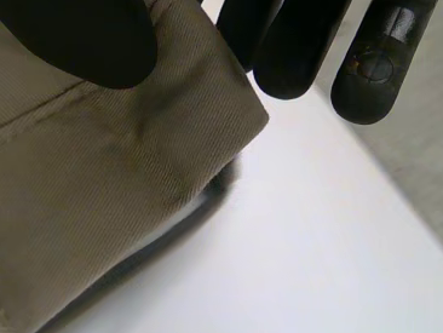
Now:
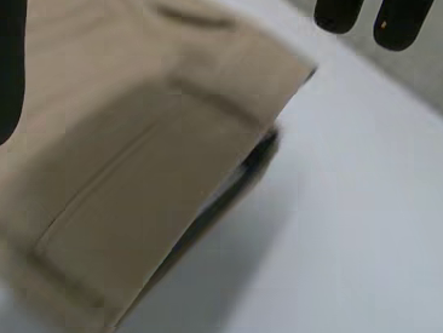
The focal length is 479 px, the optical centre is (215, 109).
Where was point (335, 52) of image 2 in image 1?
[313, 102]
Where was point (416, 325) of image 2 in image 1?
out of view
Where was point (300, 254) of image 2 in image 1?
[229, 316]
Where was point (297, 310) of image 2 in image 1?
out of view
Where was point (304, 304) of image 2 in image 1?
out of view
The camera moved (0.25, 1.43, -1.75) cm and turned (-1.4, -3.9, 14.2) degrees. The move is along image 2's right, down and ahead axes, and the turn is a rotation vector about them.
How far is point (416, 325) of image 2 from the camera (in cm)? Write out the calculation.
Same point in image 1: out of view, so can't triangulate
Depth ≈ 28.1 cm
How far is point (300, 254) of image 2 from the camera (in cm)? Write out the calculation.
Same point in image 1: (229, 316)
Lens distortion: small
Without the rotation = (229, 316) rotated by (1.4, 3.9, -14.2) degrees = (310, 290)
Parallax in y = 290 - 254 = 36 px
Pixels from centre = 290 - 109 = 181 px
Depth = (focal length × move down - pixels from centre × move ahead) / parallax = (479 × 1.43 - 181 × (-1.75)) / 36 = (684.97 - (-316.75)) / 36 = 1001.72 / 36 = 27.8 cm
